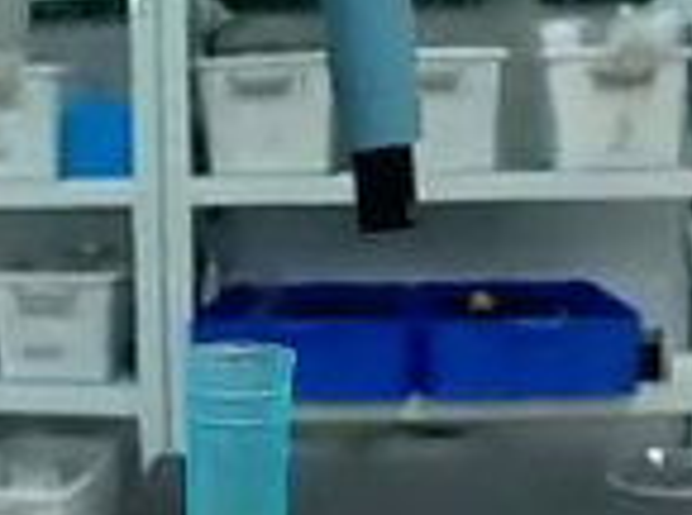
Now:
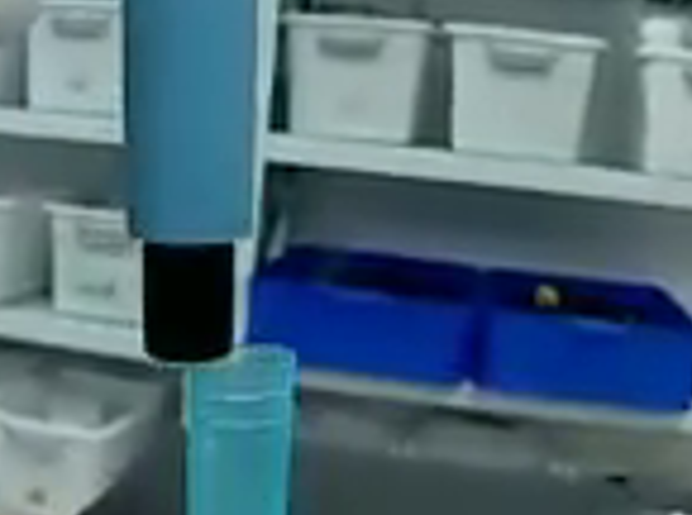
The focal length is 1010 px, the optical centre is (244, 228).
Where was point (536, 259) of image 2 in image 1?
[464, 269]
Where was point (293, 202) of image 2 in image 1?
[221, 244]
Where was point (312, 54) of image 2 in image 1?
[225, 96]
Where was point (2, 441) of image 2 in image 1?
out of view
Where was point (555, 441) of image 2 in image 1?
[506, 441]
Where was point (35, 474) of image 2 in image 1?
out of view
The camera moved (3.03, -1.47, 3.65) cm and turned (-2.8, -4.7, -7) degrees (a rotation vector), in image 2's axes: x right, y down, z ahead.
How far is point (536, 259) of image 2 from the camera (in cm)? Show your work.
In image 1: (464, 269)
Lens distortion: too large to triangulate
Depth by eye ≈ 232.7 cm
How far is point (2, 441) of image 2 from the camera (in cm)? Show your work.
In image 1: out of view, so can't triangulate
Depth by eye ≈ 202.1 cm
